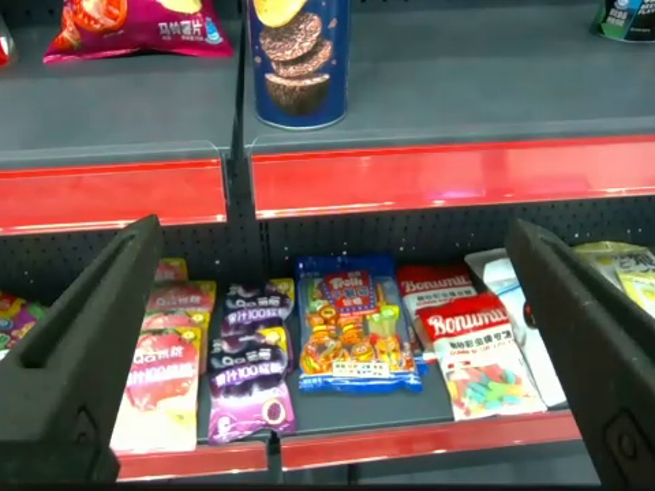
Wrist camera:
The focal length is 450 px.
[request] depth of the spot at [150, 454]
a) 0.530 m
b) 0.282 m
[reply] a) 0.530 m
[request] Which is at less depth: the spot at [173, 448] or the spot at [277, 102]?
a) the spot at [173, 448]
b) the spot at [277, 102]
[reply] b) the spot at [277, 102]
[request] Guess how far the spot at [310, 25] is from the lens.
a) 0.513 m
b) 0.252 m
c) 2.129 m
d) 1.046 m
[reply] b) 0.252 m
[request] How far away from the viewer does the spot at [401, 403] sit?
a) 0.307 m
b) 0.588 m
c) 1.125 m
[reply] b) 0.588 m
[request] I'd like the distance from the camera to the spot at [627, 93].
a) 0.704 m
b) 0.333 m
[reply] b) 0.333 m
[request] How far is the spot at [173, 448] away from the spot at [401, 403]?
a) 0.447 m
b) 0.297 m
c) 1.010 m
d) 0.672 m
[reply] b) 0.297 m
